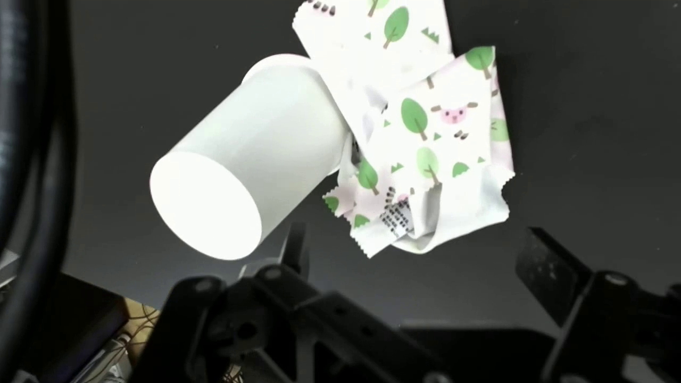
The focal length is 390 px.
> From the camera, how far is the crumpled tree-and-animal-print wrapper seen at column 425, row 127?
roughly 22.3 cm
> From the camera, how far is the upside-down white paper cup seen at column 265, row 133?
roughly 21.2 cm
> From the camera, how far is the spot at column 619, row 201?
roughly 23.3 cm
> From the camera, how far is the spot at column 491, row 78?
roughly 19.8 cm
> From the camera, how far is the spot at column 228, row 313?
roughly 10.8 cm
